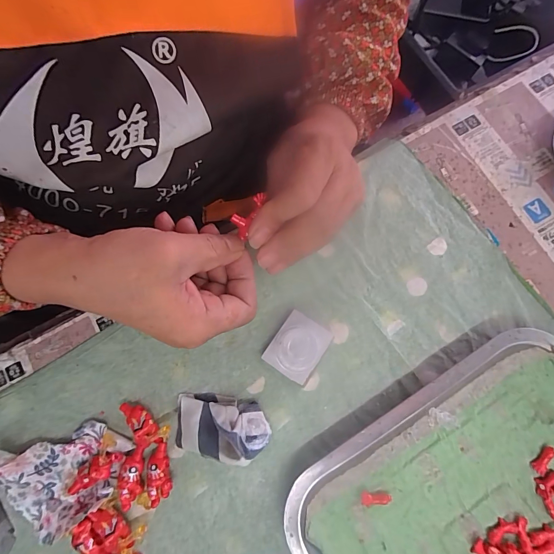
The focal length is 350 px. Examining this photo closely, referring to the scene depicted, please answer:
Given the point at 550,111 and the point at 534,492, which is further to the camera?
the point at 550,111

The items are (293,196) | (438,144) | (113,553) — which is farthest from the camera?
(438,144)

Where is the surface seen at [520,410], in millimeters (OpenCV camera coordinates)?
(198, 108, 280)

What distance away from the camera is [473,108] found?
34.8cm

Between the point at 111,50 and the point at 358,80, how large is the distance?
0.20 metres

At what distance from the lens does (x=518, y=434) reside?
278 millimetres

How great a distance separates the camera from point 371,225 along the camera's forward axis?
0.32 metres

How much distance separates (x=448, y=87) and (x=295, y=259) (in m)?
0.52

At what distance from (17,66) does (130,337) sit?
0.20 metres

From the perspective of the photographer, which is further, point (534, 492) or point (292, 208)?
point (534, 492)

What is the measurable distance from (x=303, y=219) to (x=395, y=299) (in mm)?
129

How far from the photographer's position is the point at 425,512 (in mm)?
267

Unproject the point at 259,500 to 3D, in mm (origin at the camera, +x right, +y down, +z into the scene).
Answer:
(-14, 175, 271)

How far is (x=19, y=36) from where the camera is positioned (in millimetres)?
181

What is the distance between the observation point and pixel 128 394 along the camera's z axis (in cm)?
28.9

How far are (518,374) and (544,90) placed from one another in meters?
0.29

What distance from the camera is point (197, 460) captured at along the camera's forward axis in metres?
0.28

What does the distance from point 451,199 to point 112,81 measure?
295 millimetres

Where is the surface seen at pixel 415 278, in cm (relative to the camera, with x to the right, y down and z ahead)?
(12.4, 0.1, 31.0)

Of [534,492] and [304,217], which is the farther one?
[534,492]

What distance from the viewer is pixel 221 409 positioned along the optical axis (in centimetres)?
27.1

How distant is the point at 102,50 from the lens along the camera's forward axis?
0.21m

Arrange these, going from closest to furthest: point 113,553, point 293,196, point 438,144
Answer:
point 293,196
point 113,553
point 438,144
